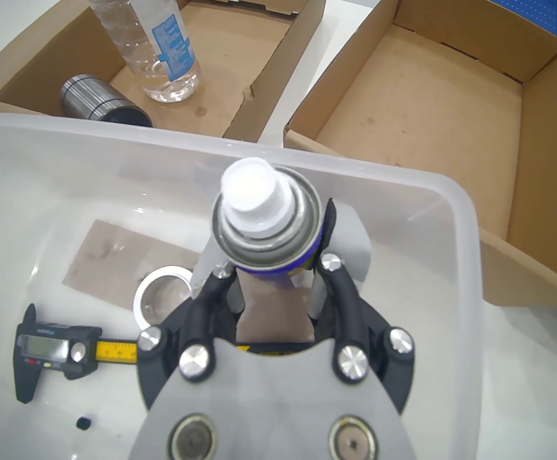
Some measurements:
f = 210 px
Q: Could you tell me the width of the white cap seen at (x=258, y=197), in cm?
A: 2.2
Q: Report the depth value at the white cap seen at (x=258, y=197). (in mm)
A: 61
